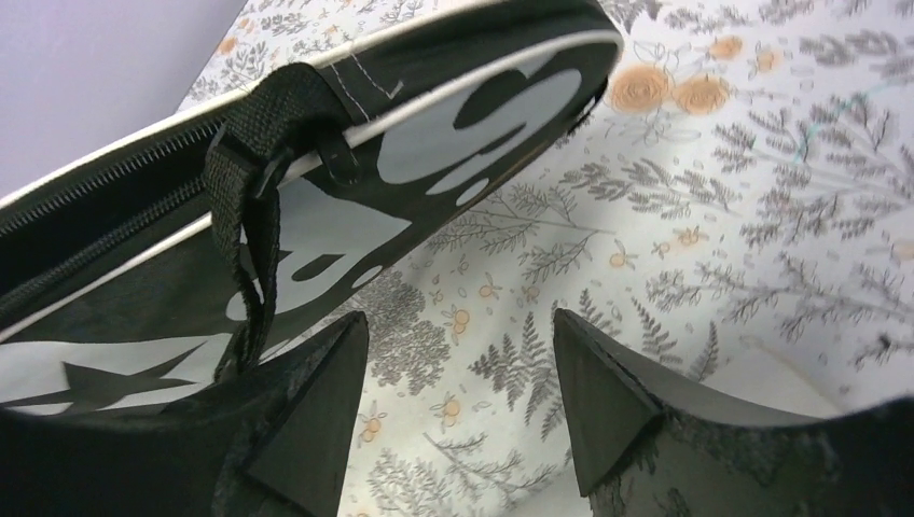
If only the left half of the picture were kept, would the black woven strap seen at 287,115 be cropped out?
No

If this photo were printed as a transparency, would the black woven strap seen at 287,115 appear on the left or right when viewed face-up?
Left

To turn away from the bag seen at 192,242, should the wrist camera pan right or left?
Right

